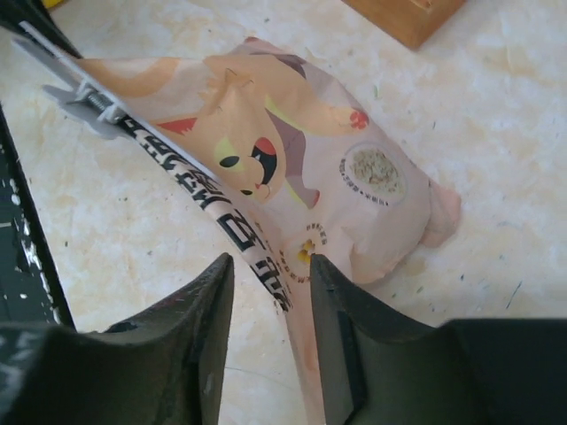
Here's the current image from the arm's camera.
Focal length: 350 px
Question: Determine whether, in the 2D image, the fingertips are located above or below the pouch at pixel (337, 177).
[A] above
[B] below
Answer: B

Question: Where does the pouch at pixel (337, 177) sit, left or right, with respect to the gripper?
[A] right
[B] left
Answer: A

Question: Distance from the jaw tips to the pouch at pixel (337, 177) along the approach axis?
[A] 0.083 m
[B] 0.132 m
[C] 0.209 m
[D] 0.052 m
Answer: A

